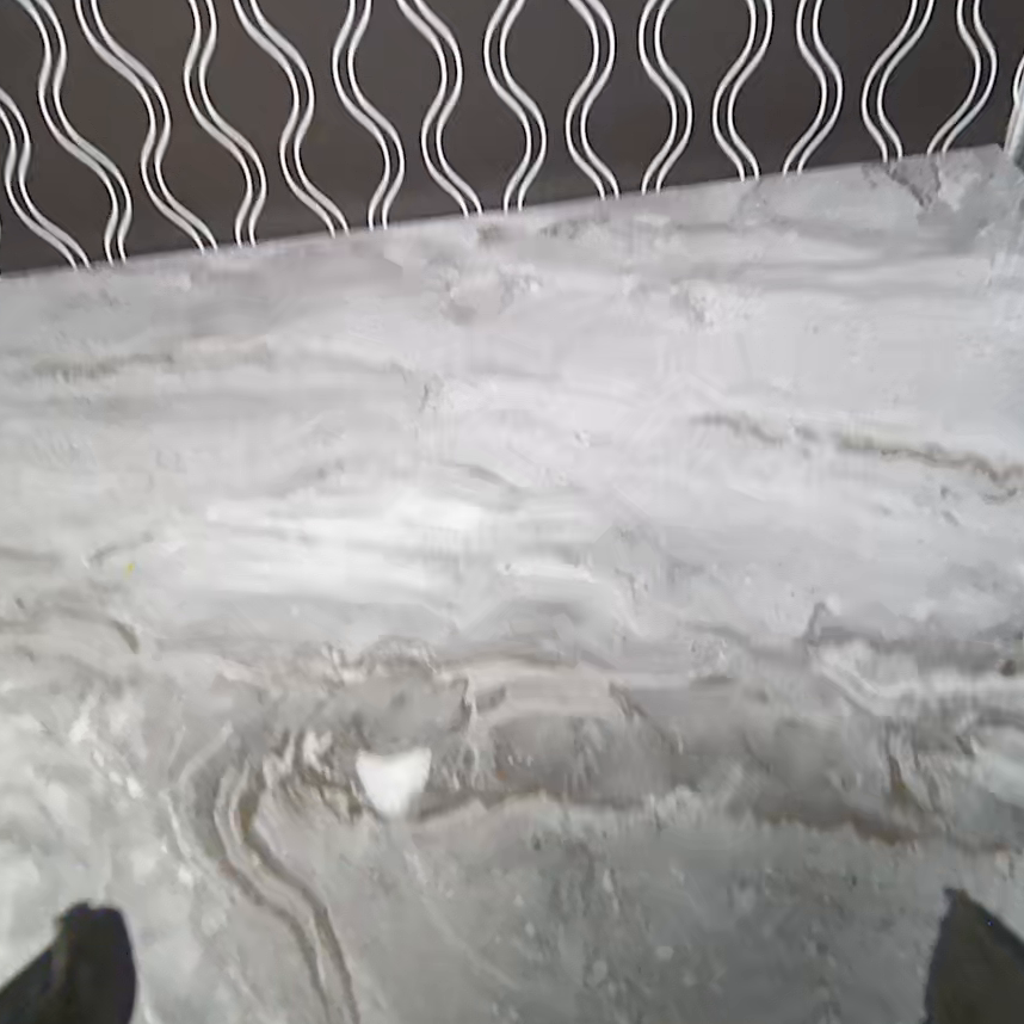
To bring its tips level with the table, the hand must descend 10.3 cm.
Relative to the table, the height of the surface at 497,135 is 2.1 cm.
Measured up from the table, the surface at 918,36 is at 4.4 cm.
